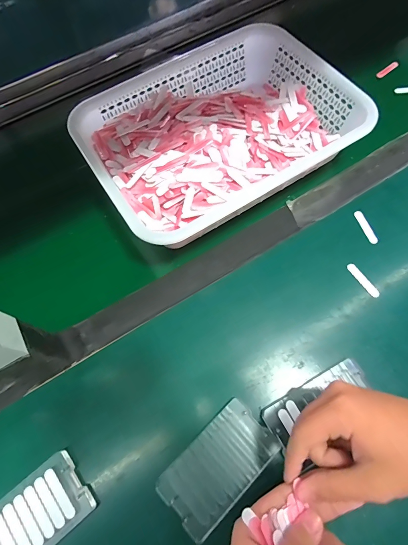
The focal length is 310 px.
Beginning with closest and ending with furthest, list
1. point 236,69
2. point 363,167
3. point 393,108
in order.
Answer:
point 363,167
point 236,69
point 393,108

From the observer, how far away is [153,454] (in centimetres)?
33.3

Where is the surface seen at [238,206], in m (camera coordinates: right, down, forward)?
(0.043, -0.084, 0.395)

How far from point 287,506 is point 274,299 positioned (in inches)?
8.25

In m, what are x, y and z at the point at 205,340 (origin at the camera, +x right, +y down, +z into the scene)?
(0.002, 0.084, 0.386)

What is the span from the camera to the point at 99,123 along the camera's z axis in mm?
457

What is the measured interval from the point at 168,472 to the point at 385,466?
202 mm

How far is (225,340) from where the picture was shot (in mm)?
383

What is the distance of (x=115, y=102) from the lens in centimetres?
45.4

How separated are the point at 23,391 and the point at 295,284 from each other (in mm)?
354

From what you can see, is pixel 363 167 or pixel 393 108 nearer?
pixel 363 167

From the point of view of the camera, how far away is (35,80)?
58.7 centimetres

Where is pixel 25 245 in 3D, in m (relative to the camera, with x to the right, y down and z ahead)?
(-0.392, -0.060, 0.686)

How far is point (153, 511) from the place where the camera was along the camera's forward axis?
31.4 centimetres

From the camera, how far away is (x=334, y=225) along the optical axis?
42.9cm

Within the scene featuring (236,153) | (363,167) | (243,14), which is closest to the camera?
(236,153)

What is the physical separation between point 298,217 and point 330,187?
2.86 inches

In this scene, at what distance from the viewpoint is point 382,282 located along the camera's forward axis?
15.68 inches

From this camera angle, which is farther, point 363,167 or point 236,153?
point 363,167

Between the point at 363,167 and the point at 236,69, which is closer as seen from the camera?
the point at 363,167

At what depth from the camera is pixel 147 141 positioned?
0.427m

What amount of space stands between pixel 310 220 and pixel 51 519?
45.2 centimetres

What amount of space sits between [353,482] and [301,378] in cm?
12.4
